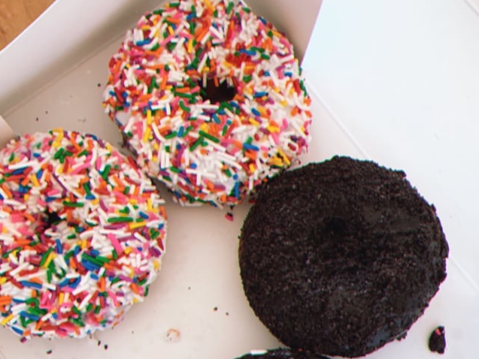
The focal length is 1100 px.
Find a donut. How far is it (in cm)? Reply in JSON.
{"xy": [57, 234], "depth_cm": 46.1}
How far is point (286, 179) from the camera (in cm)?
46.3
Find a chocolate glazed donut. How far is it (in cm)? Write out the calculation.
Pixel: (341, 256)
Edges: (241, 271), (446, 241)
Size in the image = sqrt((446 - 241)^2 + (271 - 241)^2) = 207 px
Real size: about 8.4 cm
Distance from the camera = focal length * real size / size in the image = 1100 * 8.4 / 207 = 44.6 cm
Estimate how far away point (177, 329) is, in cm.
48.7
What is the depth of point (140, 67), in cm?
46.4
